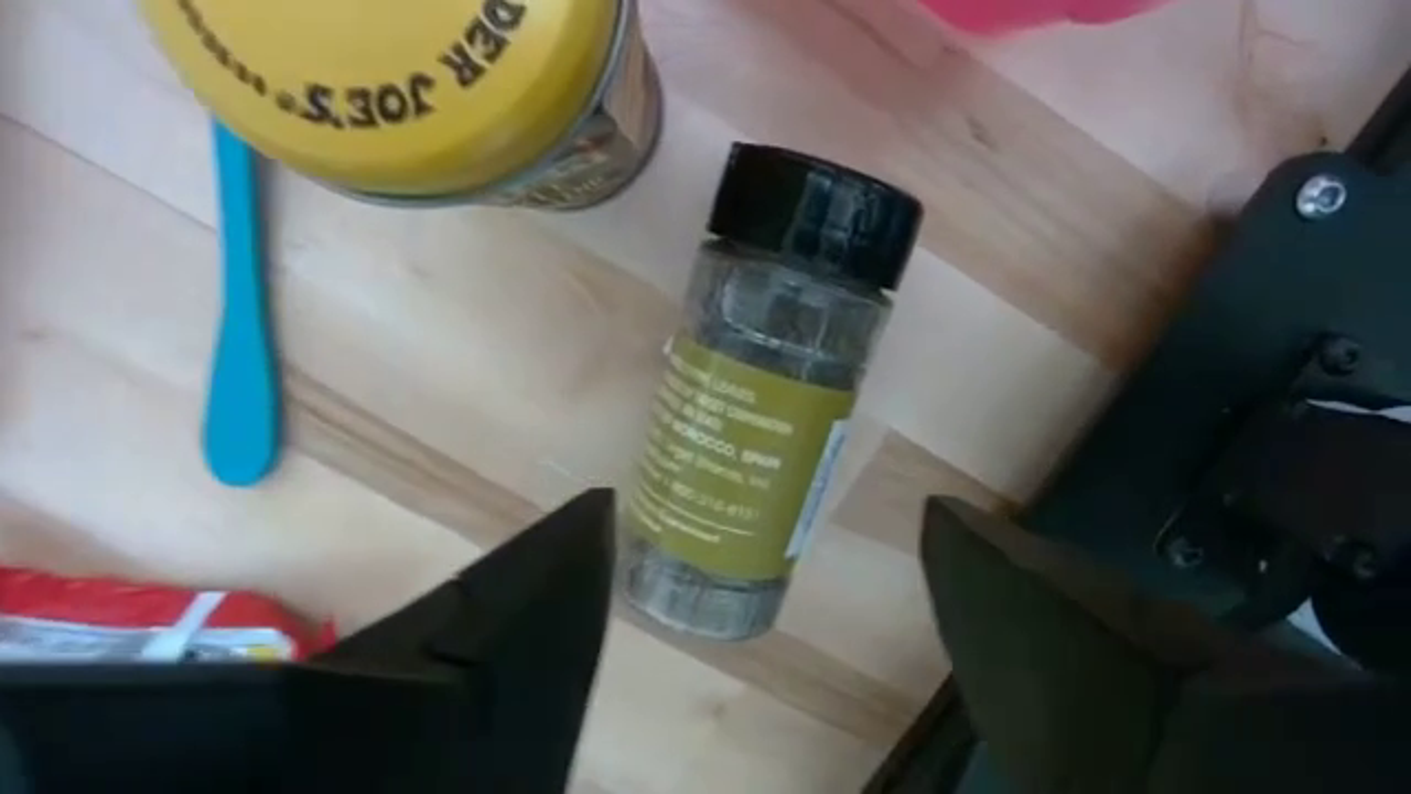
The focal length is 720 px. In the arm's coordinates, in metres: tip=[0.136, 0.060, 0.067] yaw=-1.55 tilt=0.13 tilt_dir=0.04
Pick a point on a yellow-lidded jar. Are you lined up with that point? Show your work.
Yellow-lidded jar: pixel (437, 100)
Spot straight below the gripper: (765, 468)
Offset right in the picture ≈ -0.035 m
Offset up in the picture ≈ 0.055 m
Picture right, in the arm's axes = (cos(yaw), sin(yaw)) = (cos(-1.55), sin(-1.55)) = (0.021, -1.000)
Picture up, in the arm's axes = (-sin(yaw), cos(yaw)) = (1.000, 0.021)
Move = offset right × picture right + offset up × picture up = -0.035 × (0.021, -1.000) + 0.055 × (1.000, 0.021) = (0.054, 0.036) m
Goal = tip + move = (0.136, 0.060) + (0.054, 0.036) = (0.190, 0.096) m
Length of the move = √(0.054² + 0.036²) = 0.065 m
Lined up (within 0.02 m)? 0.065 ≥ 0.02, so no
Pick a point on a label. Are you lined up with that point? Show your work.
Label: pixel (733, 462)
Spot straight below the gripper: (765, 468)
Offset right in the picture ≈ -0.006 m
Offset up in the picture ≈ 0.002 m
Picture right, in the arm's axes = (cos(yaw), sin(yaw)) = (cos(-1.55), sin(-1.55)) = (0.021, -1.000)
Picture up, in the arm's axes = (-sin(yaw), cos(yaw)) = (1.000, 0.021)
Move = offset right × picture right + offset up × picture up = -0.006 × (0.021, -1.000) + 0.002 × (1.000, 0.021) = (0.002, 0.006) m
Goal = tip + move = (0.136, 0.060) + (0.002, 0.006) = (0.138, 0.066) m
Length of the move = √(0.002² + 0.006²) = 0.006 m
Lined up (within 0.02 m)? 0.006 < 0.02, so yes
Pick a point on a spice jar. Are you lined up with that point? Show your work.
Spice jar: pixel (805, 252)
Spot straight below the gripper: (765, 468)
Offset right in the picture ≈ 0.006 m
Offset up in the picture ≈ 0.040 m
Picture right, in the arm's axes = (cos(yaw), sin(yaw)) = (cos(-1.55), sin(-1.55)) = (0.021, -1.000)
Picture up, in the arm's axes = (-sin(yaw), cos(yaw)) = (1.000, 0.021)
Move = offset right × picture right + offset up × picture up = 0.006 × (0.021, -1.000) + 0.040 × (1.000, 0.021) = (0.040, -0.005) m
Goal = tip + move = (0.136, 0.060) + (0.040, -0.005) = (0.176, 0.055) m
Length of the move = √(0.040² + (-0.005)²) = 0.040 m
Lined up (within 0.02 m)? 0.040 ≥ 0.02, so no
